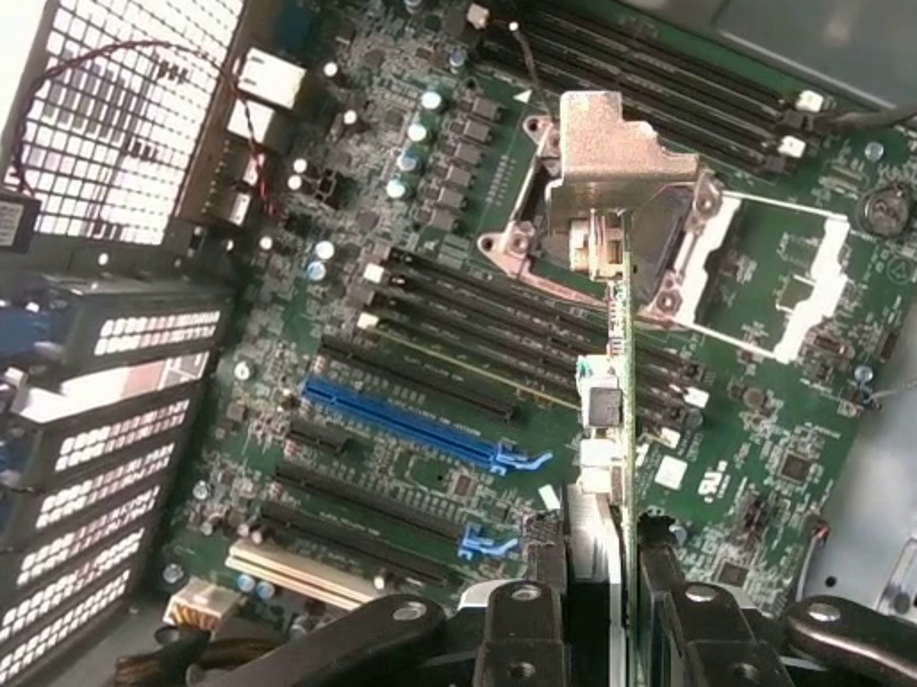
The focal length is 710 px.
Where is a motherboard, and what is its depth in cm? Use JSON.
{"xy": [389, 445], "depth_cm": 31.9}
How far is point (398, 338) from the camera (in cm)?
28.6
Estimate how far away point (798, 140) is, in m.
0.29
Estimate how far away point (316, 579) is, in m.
0.31
